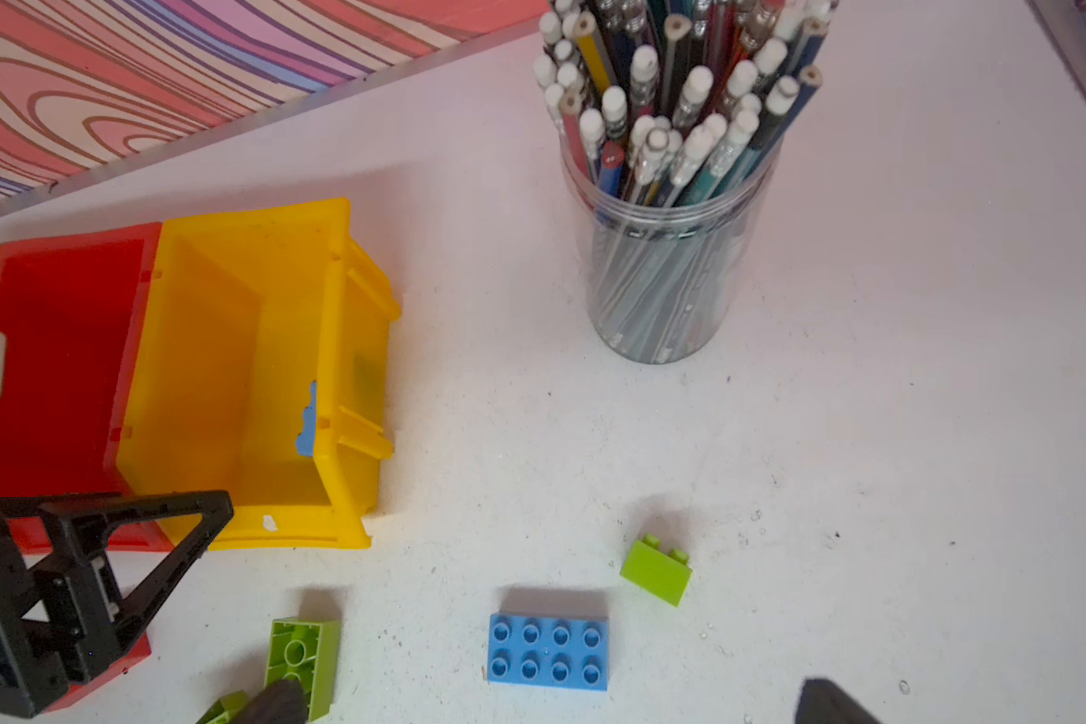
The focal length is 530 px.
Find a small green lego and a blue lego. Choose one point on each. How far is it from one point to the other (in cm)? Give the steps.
Small green lego: pixel (656, 574), depth ≈ 26.8 cm
Blue lego: pixel (547, 651), depth ≈ 28.0 cm
Difference in the image plane ≈ 6.9 cm
Depth difference = 28.0 - 26.8 = 1.2 cm
Total distance = √(difference in the image plane² + depth difference²) = √(6.9² + 1.2²) = 7.0 cm
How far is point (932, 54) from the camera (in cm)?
34.5
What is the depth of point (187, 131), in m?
0.47
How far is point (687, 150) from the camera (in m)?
0.15
